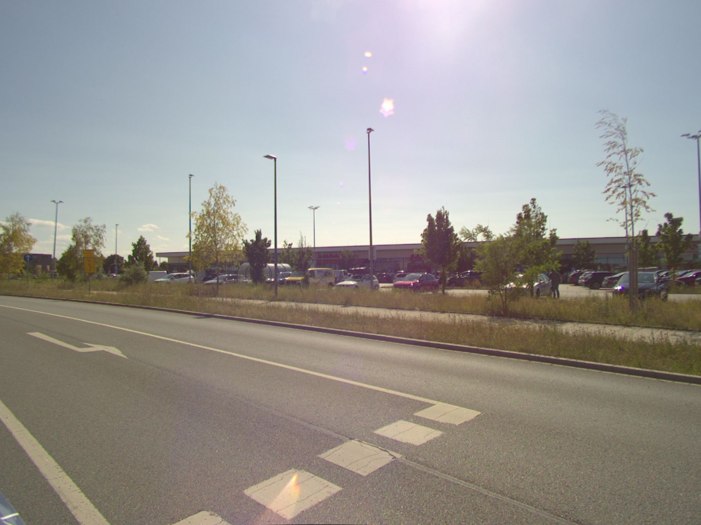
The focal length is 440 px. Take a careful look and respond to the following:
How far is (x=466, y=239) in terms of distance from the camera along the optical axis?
51.3 feet

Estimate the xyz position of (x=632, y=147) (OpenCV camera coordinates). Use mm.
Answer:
(8656, -3456, 14115)

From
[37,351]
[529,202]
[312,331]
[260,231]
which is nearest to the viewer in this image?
[37,351]

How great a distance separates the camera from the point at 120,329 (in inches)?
438

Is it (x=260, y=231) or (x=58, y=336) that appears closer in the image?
(x=58, y=336)

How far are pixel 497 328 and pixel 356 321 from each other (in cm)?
356

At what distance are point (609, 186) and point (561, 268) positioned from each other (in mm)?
2863

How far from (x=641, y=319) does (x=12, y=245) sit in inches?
2197

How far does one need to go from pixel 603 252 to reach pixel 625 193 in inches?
2392

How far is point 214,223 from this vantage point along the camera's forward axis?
28023 mm

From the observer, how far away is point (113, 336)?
9585mm

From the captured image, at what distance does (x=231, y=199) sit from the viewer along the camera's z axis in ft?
92.9

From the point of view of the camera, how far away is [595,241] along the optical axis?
64541 millimetres

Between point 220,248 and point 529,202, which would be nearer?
point 529,202

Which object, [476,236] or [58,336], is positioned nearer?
[58,336]

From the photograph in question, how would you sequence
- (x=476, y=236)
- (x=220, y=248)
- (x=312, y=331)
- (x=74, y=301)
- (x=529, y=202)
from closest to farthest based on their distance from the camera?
(x=312, y=331) → (x=476, y=236) → (x=529, y=202) → (x=74, y=301) → (x=220, y=248)

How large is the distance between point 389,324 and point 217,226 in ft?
59.6

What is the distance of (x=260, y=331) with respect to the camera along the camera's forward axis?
11.4 meters

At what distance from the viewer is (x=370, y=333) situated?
1071 cm

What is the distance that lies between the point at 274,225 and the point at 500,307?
457 inches

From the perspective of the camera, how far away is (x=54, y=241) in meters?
51.2

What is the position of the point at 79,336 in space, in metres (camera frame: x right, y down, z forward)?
(-6.17, 1.64, 9.56)

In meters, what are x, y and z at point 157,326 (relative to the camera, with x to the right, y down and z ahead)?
(-5.56, 1.78, 12.22)
